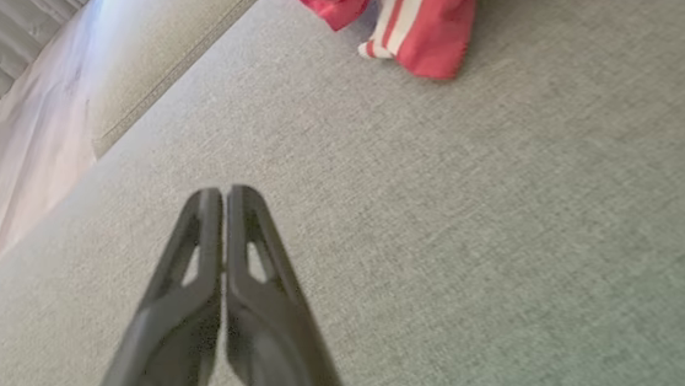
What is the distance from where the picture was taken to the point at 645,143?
178 millimetres

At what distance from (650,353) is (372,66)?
155 mm

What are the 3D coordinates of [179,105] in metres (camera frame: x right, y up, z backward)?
(-0.107, 0.058, -0.390)

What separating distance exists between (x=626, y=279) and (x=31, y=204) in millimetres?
1970

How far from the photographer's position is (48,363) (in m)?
0.295

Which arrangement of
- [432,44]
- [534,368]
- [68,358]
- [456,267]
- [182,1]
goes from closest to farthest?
[534,368] < [456,267] < [432,44] < [68,358] < [182,1]

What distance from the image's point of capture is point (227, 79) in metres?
0.358

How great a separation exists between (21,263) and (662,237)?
0.404m

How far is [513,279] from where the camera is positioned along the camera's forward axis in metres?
0.177

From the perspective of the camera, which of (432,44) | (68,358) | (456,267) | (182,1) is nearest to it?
(456,267)

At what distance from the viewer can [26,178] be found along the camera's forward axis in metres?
2.036

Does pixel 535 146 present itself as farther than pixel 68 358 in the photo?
No

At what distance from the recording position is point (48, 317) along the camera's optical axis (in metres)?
0.325

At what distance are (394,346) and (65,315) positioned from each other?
0.208 metres

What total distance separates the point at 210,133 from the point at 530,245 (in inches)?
7.74

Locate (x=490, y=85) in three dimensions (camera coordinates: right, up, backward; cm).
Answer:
(4.9, 3.7, -21.9)

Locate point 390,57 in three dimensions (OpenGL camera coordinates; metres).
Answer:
(0.019, 0.055, -0.252)

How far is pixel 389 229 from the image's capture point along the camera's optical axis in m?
0.210

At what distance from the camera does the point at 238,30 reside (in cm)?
41.4

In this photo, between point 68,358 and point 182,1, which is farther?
point 182,1

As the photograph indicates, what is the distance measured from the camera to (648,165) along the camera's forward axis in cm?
17.4

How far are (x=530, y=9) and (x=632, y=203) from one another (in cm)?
8.9
